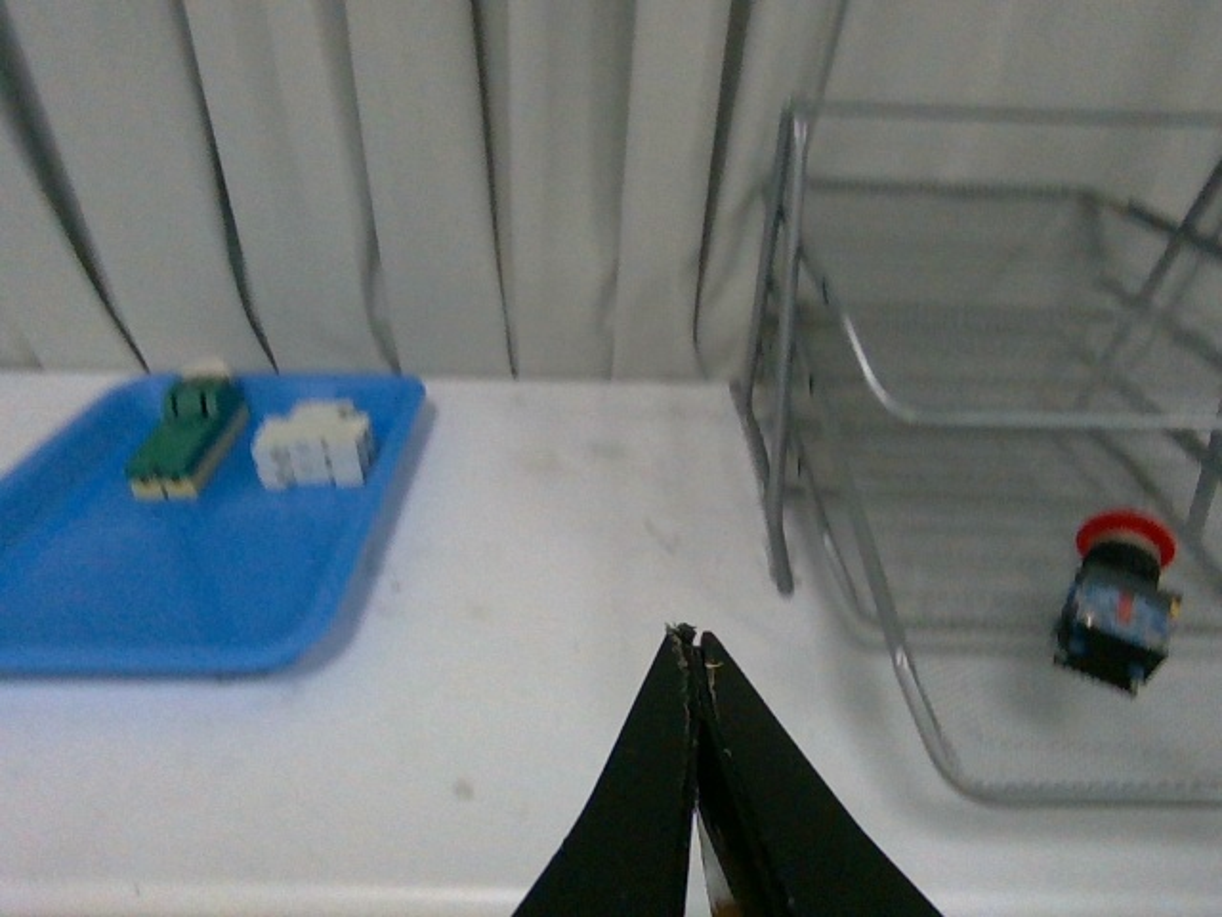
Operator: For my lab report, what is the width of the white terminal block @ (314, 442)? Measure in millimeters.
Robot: 82mm
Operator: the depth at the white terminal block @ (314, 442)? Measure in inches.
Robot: 21.1in
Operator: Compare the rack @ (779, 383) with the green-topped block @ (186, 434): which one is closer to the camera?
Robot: the rack
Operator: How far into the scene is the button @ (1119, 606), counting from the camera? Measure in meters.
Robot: 0.299m
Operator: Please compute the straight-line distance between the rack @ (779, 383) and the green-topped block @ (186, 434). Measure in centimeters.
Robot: 42.8cm
